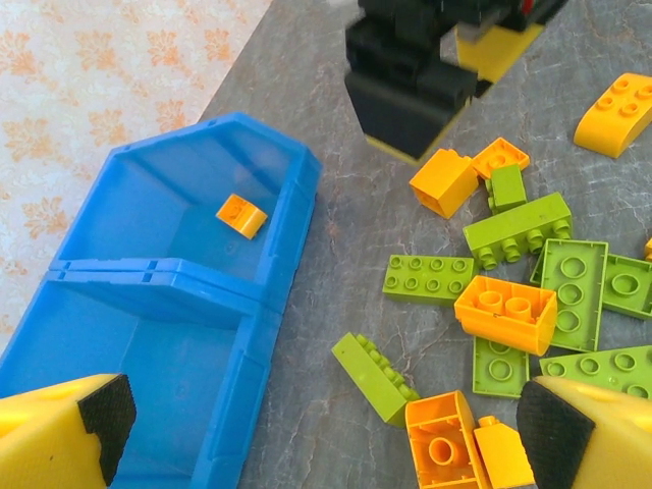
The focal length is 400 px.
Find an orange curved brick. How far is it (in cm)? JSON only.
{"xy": [621, 112], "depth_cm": 27.0}
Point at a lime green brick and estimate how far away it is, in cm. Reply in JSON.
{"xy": [501, 367], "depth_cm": 24.6}
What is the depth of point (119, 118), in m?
0.550
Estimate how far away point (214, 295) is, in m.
0.297
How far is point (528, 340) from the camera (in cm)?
21.5
